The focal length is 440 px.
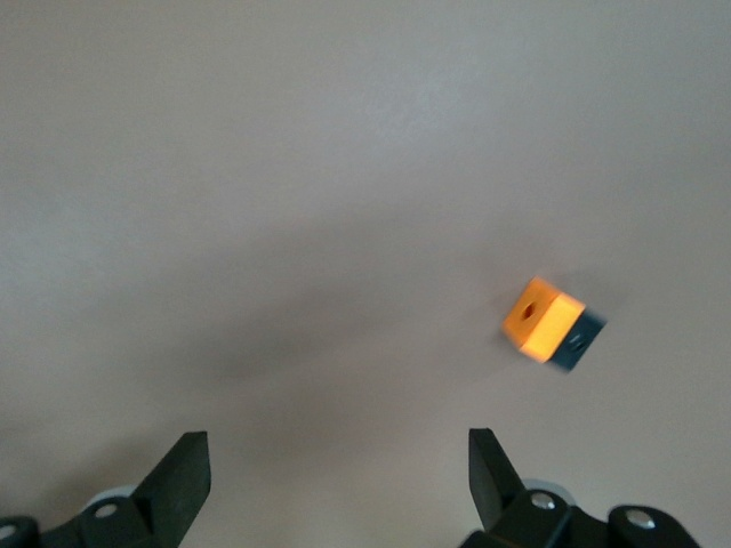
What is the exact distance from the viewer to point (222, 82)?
0.483 meters

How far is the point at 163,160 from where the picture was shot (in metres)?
0.502

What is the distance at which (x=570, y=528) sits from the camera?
0.100 meters

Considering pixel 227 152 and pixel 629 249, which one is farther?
pixel 629 249

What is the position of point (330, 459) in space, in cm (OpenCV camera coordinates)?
(-5.1, 25.1, 60.2)

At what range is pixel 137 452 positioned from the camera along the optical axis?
59.4 cm

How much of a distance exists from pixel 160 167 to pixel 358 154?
22.7 cm

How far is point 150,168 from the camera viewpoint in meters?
0.504

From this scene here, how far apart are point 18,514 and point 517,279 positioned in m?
0.748

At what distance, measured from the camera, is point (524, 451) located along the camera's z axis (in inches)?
23.76

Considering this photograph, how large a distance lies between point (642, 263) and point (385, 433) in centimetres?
39.2

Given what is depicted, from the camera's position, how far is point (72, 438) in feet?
1.926

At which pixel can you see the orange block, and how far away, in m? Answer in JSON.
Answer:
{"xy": [546, 323], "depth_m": 0.478}

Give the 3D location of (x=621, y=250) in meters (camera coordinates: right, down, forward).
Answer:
(0.309, -0.031, 0.535)

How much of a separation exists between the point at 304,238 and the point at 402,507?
40.5 cm

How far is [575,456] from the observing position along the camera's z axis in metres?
0.607

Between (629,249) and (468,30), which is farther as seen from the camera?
(629,249)

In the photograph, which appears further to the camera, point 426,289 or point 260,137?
point 426,289
